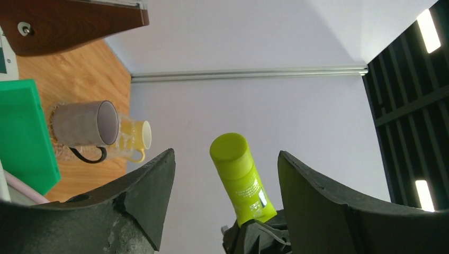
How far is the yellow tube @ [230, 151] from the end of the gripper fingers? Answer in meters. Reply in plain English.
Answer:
From the fingertips, the distance to the yellow tube comes to 0.015 metres.
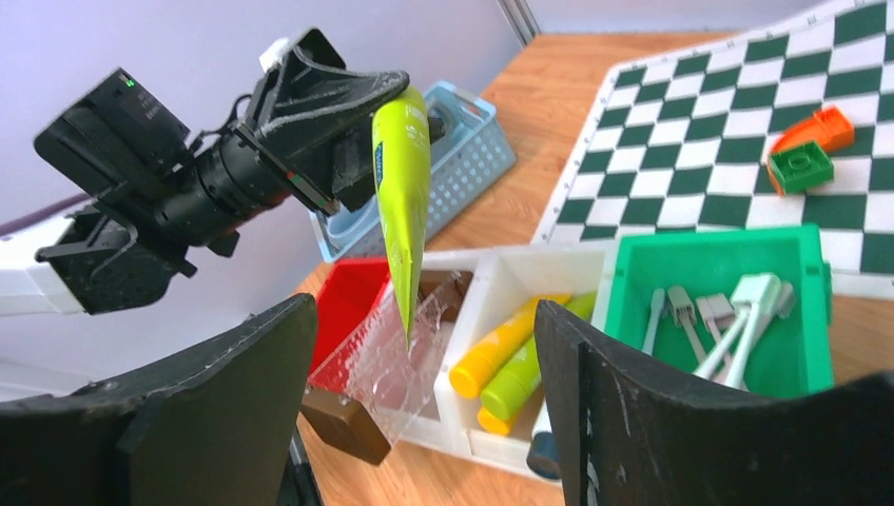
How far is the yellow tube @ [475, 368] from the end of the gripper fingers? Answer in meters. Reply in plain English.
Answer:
From the fingertips, the distance to the yellow tube @ [475, 368] comes to 0.212 metres.
